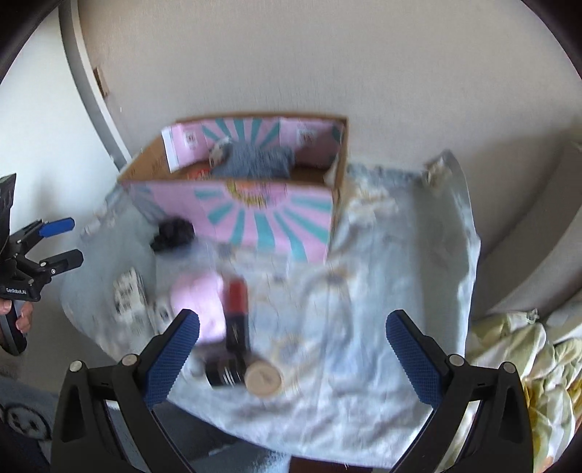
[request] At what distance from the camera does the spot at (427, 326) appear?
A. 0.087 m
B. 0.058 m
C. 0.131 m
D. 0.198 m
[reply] D.
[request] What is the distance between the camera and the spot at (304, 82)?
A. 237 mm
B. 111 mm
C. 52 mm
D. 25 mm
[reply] A.
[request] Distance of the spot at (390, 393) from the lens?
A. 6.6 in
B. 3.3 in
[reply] A.
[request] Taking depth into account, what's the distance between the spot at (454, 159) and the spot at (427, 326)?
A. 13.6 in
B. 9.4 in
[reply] B.
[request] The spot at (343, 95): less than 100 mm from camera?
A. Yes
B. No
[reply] B.
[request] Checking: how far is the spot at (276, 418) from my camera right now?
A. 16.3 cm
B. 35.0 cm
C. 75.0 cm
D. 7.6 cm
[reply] A.
